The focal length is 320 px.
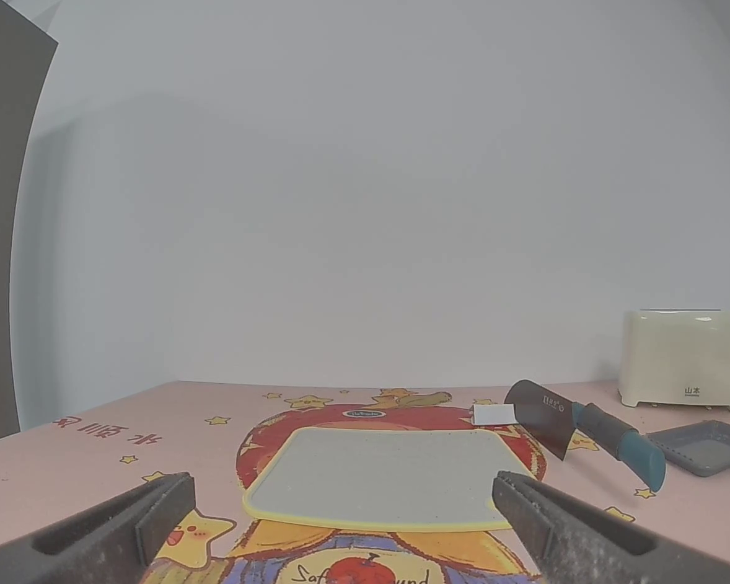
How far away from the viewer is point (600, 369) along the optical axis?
0.607 meters

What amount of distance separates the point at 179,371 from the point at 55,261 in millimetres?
437

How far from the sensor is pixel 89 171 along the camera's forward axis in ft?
1.953

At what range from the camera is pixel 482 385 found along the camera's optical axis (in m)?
0.602

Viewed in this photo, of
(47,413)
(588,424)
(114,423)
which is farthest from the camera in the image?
(47,413)

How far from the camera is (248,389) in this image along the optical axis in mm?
559

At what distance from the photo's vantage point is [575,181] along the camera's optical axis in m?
0.608

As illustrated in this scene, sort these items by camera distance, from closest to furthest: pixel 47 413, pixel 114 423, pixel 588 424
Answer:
pixel 588 424 < pixel 114 423 < pixel 47 413

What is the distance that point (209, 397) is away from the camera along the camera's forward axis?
19.10 inches

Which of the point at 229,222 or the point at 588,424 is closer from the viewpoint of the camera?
the point at 588,424

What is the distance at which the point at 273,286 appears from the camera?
23.64 inches

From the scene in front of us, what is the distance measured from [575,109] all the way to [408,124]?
1.249 ft

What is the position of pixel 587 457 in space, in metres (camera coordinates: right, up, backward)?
(0.235, -0.165, -0.280)

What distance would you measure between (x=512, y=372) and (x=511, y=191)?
0.352 m

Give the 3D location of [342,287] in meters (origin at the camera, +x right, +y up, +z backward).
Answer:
(-0.041, 0.009, -0.603)

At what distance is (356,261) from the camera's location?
1.984 feet

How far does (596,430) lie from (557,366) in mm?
421

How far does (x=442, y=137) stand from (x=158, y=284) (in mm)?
636

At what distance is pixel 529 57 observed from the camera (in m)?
0.607

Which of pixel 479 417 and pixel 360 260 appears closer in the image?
pixel 479 417

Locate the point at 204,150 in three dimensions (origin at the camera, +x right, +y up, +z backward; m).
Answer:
(-0.323, 0.298, -0.603)

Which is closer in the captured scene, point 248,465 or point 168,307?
point 248,465

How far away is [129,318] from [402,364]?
22.58 inches
